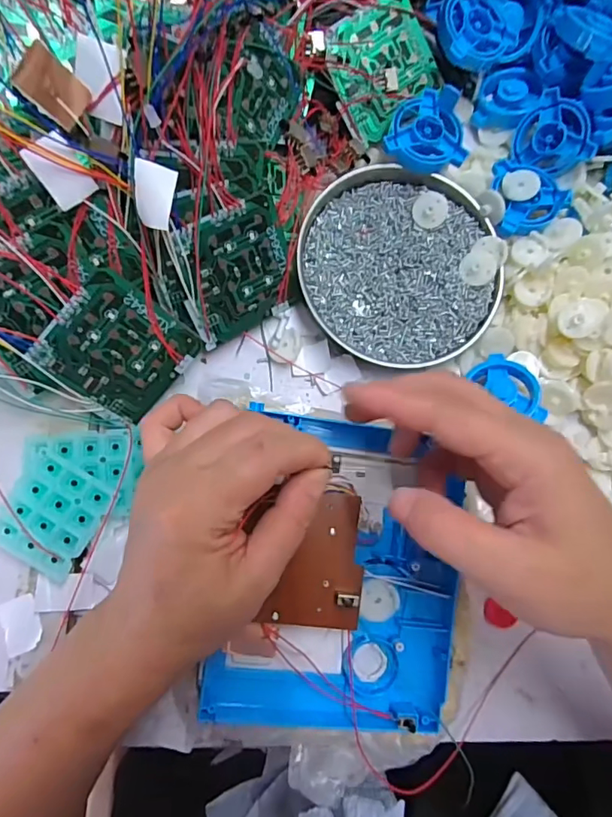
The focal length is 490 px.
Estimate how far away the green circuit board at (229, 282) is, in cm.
29.9
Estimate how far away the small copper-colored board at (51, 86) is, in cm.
21.6
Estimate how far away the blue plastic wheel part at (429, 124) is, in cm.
32.5
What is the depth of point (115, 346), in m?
0.281
